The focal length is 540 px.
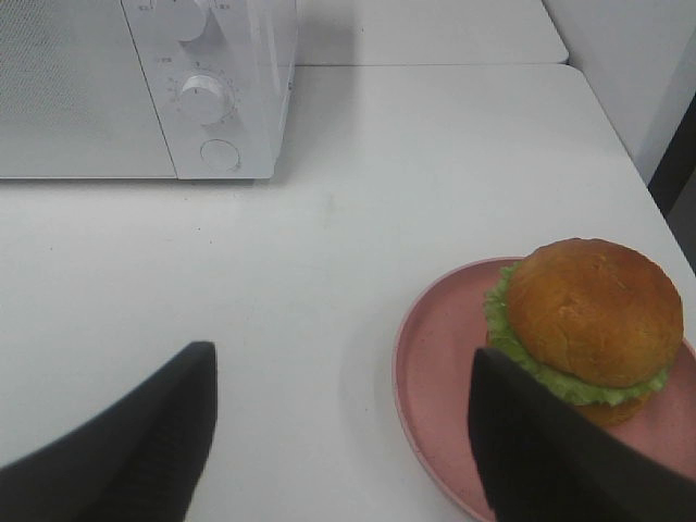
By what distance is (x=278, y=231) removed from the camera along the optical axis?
1.609 feet

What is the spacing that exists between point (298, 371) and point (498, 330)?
0.144 meters

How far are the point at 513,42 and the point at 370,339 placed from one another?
1.604 ft

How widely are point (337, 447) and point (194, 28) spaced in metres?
0.308

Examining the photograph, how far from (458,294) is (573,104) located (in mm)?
322

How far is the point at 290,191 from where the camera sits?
52.6 cm

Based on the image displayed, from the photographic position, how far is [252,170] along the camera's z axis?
1.670 ft

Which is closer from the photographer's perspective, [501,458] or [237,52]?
[501,458]

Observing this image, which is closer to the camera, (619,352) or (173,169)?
(619,352)

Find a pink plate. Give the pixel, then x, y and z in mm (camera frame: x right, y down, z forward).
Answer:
(435, 359), at (63, 85, 390)

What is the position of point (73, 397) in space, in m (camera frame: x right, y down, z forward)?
(-0.193, 0.110, 0.386)

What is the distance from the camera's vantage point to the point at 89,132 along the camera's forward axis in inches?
18.85

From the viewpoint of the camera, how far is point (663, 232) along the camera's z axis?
18.93 inches

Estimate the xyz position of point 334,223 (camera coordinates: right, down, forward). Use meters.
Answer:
(-0.013, -0.016, 0.496)

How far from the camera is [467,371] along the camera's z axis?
1.264 feet

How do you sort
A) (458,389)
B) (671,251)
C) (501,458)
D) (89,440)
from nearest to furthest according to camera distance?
(89,440) → (501,458) → (458,389) → (671,251)

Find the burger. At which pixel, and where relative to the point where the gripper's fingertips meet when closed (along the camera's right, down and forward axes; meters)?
(594,310), offset (0.142, 0.009, 0.197)

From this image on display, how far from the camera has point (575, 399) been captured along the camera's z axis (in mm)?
330

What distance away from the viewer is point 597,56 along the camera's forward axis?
635 mm
